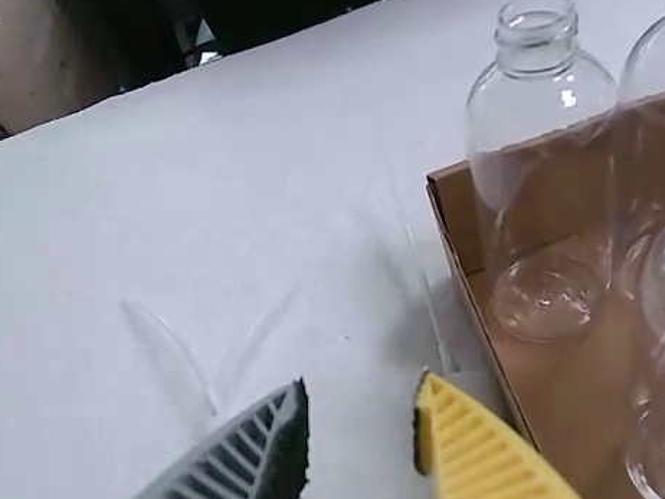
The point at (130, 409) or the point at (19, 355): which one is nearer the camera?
point at (130, 409)
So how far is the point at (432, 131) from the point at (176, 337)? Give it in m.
0.157
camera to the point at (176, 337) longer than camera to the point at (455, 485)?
Yep
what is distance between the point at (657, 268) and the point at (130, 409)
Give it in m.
0.205
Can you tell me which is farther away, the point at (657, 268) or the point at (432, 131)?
point at (432, 131)
